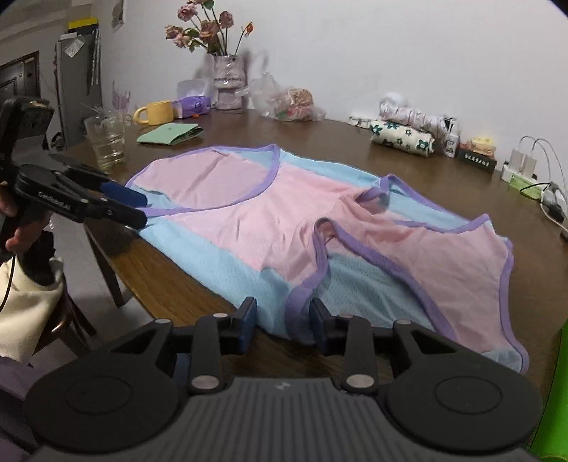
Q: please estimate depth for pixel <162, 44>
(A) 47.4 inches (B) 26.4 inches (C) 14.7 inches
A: (A) 47.4 inches
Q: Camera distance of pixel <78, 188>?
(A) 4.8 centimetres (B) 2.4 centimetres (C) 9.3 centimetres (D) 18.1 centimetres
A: (D) 18.1 centimetres
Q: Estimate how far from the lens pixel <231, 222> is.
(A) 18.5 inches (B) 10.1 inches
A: (B) 10.1 inches
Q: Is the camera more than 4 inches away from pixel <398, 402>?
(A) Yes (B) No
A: (B) No
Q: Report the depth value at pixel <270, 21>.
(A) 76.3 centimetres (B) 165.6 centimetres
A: (A) 76.3 centimetres
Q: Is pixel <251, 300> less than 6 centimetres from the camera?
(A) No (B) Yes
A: (A) No
